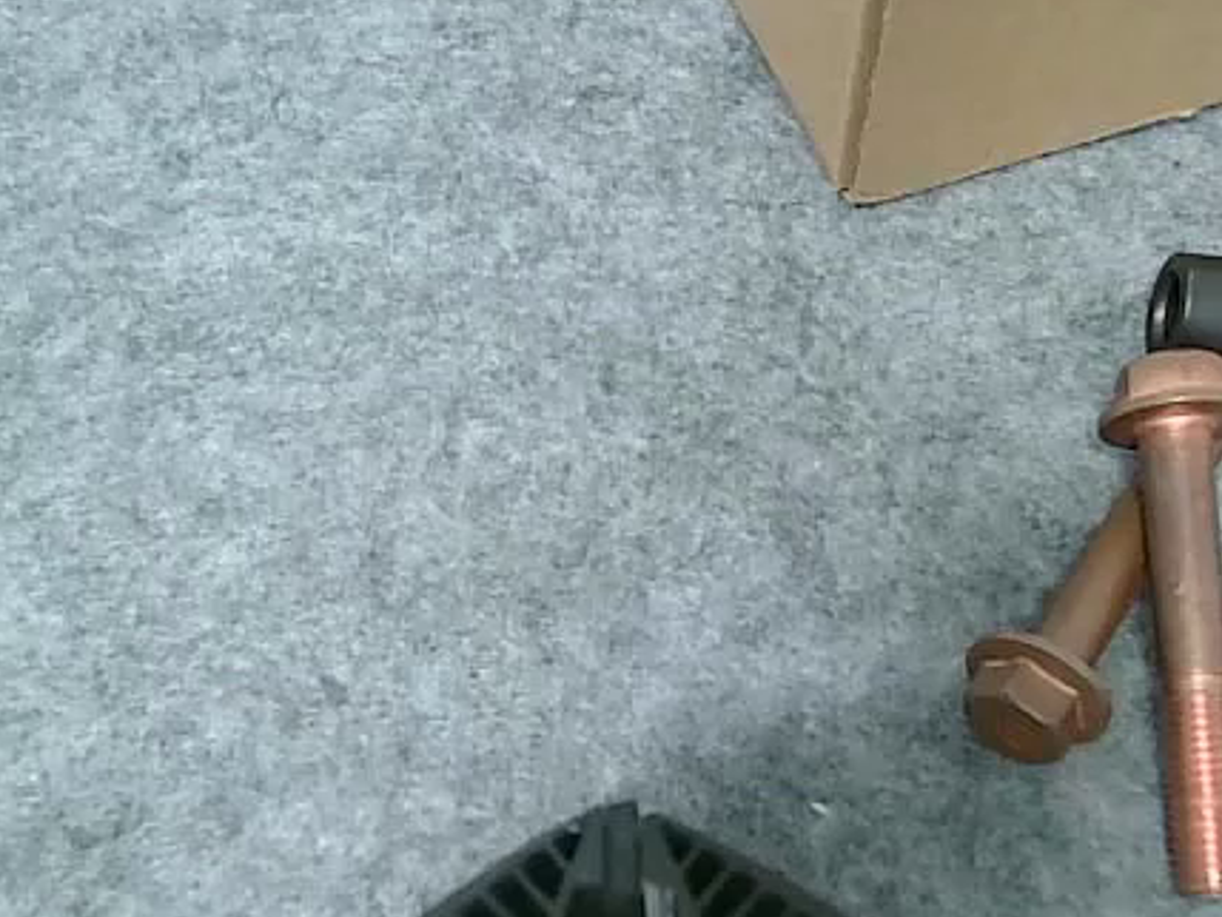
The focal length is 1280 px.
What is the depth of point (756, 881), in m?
0.12
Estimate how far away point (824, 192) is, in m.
0.22
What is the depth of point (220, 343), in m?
0.20
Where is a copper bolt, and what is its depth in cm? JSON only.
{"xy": [1183, 405], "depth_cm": 18.5}
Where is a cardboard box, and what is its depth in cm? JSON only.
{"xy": [935, 58], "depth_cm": 18.7}
